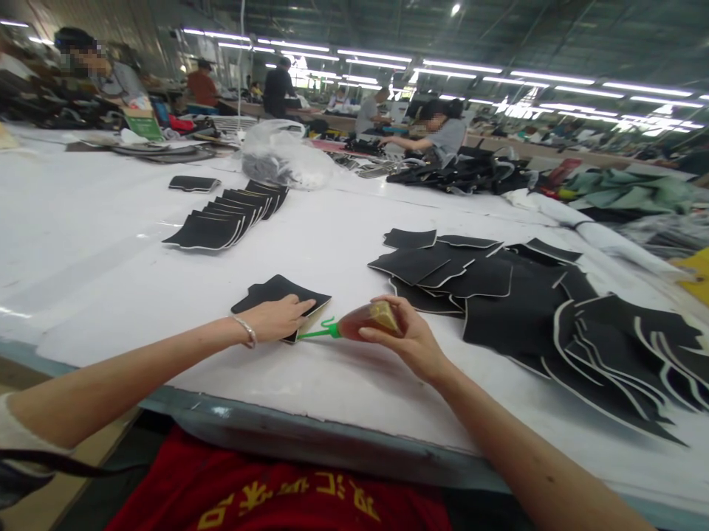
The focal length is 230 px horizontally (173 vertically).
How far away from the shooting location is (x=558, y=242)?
84.6cm

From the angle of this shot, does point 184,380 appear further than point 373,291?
No

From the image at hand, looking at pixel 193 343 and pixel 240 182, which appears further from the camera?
pixel 240 182

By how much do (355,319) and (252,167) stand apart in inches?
33.07

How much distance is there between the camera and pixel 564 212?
1028 mm

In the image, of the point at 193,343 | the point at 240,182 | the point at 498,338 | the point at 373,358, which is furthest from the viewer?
the point at 240,182

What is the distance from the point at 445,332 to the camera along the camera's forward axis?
0.413 meters

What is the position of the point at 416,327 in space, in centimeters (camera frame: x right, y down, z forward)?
(7.2, 10.1, 29.1)

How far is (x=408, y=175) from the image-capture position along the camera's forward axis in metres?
1.069

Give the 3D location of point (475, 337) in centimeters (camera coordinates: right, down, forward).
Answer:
(19.2, 15.7, 40.4)

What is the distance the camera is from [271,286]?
1.253 feet

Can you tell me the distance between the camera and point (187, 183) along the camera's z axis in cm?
65.2

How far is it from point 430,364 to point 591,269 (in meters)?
0.745

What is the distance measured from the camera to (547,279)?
1.626 ft

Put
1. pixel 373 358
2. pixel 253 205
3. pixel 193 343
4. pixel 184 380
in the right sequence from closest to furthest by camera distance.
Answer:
pixel 193 343 → pixel 184 380 → pixel 373 358 → pixel 253 205

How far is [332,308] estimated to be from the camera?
379 mm

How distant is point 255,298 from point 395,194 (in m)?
0.839

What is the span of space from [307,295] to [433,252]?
0.325 metres

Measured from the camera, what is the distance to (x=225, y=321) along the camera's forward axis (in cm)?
23.4

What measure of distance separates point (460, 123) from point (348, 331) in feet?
6.439

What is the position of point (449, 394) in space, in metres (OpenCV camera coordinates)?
(0.101, 0.188, 0.266)

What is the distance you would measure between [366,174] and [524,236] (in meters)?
0.759

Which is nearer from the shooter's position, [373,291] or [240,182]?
[373,291]
